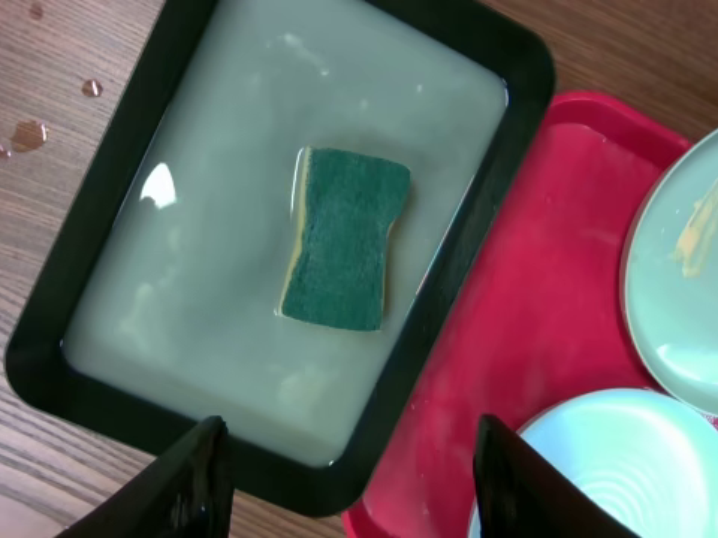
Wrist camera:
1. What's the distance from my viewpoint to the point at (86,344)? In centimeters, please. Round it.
around 26 centimeters
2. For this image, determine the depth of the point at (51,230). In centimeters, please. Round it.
around 26 centimeters
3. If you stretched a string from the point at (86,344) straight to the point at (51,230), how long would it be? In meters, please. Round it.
around 0.06 meters
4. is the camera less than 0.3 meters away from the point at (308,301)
yes
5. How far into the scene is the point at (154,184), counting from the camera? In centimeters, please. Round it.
around 26 centimeters
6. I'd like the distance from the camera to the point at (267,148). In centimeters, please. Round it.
around 27 centimeters
